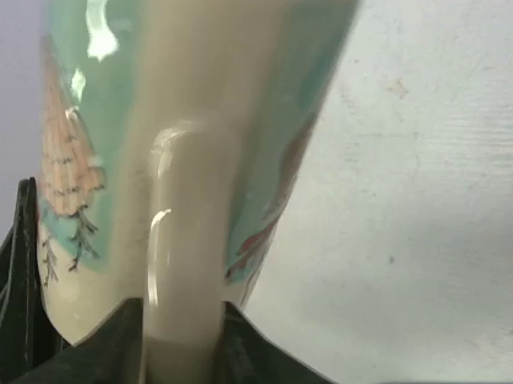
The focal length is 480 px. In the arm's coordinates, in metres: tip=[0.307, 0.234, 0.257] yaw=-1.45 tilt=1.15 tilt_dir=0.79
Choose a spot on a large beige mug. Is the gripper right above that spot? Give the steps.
Large beige mug: at (187, 65)
Going straight down, the gripper lands at: (511, 264)
Gap right in the image ≈ 0.037 m (as if seen from straight overhead; perspective puts the point's pixel left of the landing spot)
Gap up in the image ≈ 0.060 m
Image right, in the arm's axes = (cos(yaw), sin(yaw)) = (cos(-1.45), sin(-1.45)) = (0.121, -0.993)
Image up, in the arm's axes = (-sin(yaw), cos(yaw)) = (0.993, 0.121)
Move = gap right × image right + gap up × image up = 0.037 × (0.121, -0.993) + 0.060 × (0.993, 0.121) = (0.064, -0.029) m
New position = tip + move = (0.307, 0.234) + (0.064, -0.029) = (0.371, 0.205) m
Length of the move = √(0.064² + (-0.029)²) = 0.070 m
Lined up (within 0.02 m)? 0.070 ≥ 0.02, so no
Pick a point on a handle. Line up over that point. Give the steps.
Handle: at (196, 154)
Going straight down, the gripper lands at: (511, 264)
Gap right in the image ≈ 0.032 m (as if seen from straight overhead; perspective puts the point's pixel left of the landing spot)
Gap up in the image ≈ 0.042 m
Image right, in the arm's axes = (cos(yaw), sin(yaw)) = (cos(-1.45), sin(-1.45)) = (0.121, -0.993)
Image up, in the arm's axes = (-sin(yaw), cos(yaw)) = (0.993, 0.121)
Move = gap right × image right + gap up × image up = 0.032 × (0.121, -0.993) + 0.042 × (0.993, 0.121) = (0.046, -0.027) m
New position = tip + move = (0.307, 0.234) + (0.046, -0.027) = (0.353, 0.207) m
Length of the move = √(0.046² + (-0.027)²) = 0.053 m
Lined up to begin with (within 0.02 m)? 0.053 ≥ 0.02, so no
